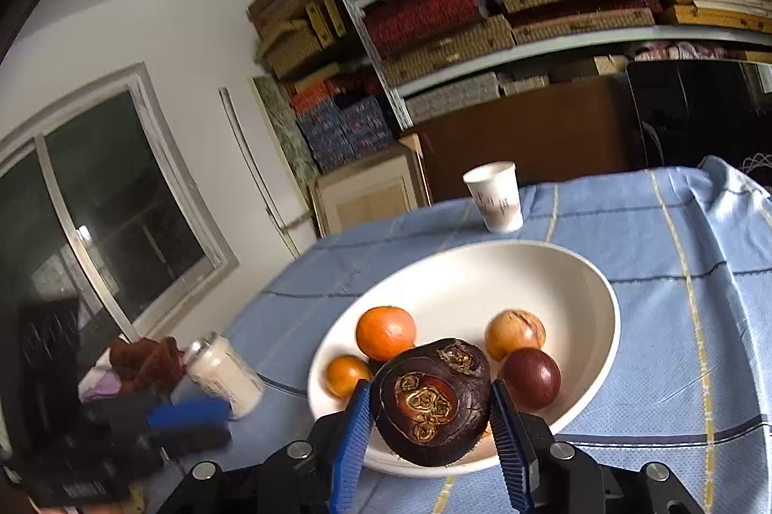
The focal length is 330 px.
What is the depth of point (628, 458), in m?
0.153
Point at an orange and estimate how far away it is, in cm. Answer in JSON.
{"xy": [383, 329], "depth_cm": 23.5}
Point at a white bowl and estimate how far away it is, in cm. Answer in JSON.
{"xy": [452, 290], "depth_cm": 34.9}
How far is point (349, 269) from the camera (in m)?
0.543
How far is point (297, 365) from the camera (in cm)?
36.4
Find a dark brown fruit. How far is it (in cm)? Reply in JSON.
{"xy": [431, 392], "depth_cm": 10.8}
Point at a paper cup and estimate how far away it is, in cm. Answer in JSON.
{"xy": [491, 184], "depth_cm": 40.1}
